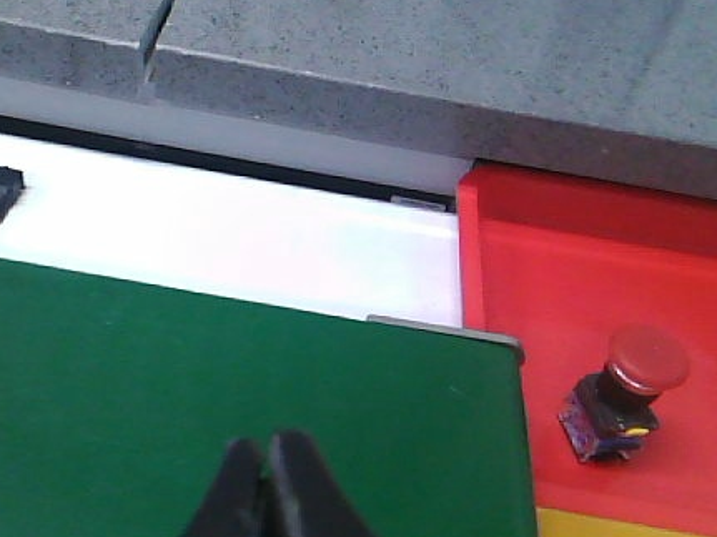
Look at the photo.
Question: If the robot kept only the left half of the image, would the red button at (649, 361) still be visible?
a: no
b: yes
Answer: a

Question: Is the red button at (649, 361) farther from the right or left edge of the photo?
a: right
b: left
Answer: b

